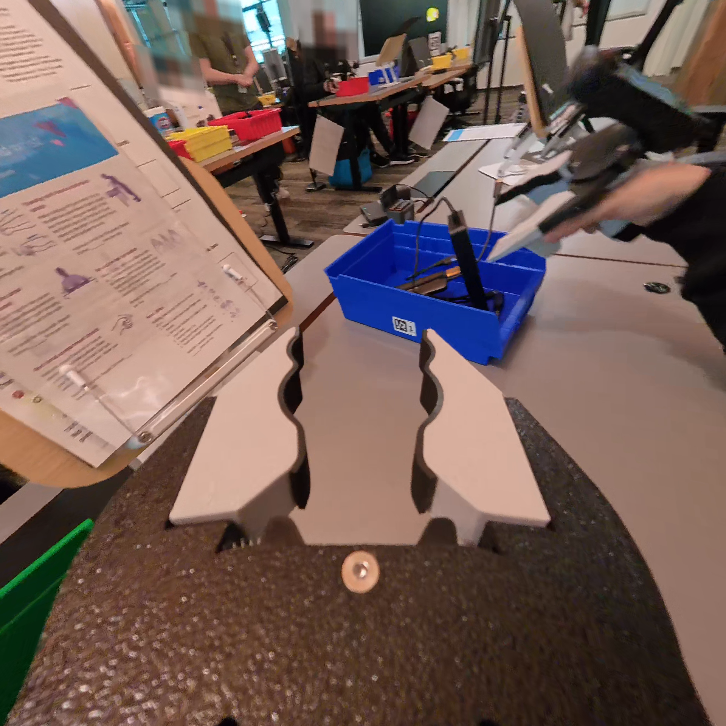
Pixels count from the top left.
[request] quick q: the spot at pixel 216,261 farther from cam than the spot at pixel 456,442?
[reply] Yes.
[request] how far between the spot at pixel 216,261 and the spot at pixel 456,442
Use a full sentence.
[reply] The straight-line distance between the spot at pixel 216,261 and the spot at pixel 456,442 is 39.5 centimetres.
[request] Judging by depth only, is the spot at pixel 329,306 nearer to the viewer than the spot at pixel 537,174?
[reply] No.
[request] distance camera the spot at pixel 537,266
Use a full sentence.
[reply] The z-distance from the camera to the spot at pixel 537,266 is 49.1 centimetres.
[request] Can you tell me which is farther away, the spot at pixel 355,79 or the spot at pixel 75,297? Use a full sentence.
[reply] Out of the spot at pixel 355,79 and the spot at pixel 75,297, the one further from the camera is the spot at pixel 355,79.
